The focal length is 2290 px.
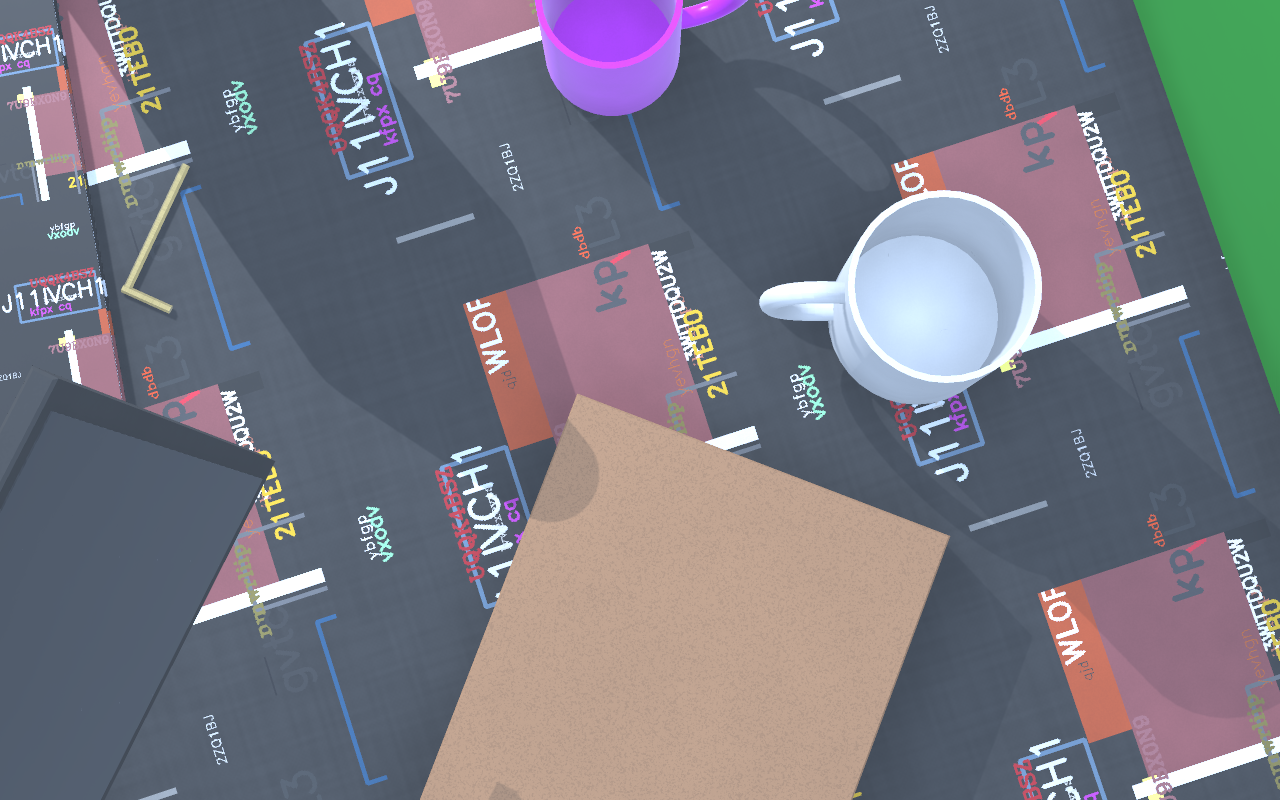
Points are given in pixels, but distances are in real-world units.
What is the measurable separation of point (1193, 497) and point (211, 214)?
503mm

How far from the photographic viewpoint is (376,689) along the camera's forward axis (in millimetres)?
1111

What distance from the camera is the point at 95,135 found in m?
1.135

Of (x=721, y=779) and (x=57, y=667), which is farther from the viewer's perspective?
(x=721, y=779)

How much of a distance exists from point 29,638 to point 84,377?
41.3 centimetres

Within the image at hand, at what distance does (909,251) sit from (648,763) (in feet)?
0.920

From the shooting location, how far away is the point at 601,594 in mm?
1078

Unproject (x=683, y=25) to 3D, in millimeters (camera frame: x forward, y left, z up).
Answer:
(1111, -21, 182)

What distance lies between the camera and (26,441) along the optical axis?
618 mm

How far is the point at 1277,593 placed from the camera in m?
1.114

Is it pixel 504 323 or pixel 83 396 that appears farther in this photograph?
pixel 504 323

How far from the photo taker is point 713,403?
1123 mm

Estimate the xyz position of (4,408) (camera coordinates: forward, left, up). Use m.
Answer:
(1.113, 0.309, -0.004)

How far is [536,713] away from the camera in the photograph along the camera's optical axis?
3.520 feet

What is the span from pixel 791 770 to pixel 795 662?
0.050 m

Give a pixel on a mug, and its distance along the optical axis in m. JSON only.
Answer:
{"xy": [925, 297], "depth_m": 1.123}

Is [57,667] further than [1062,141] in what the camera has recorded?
No

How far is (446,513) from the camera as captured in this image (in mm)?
1118
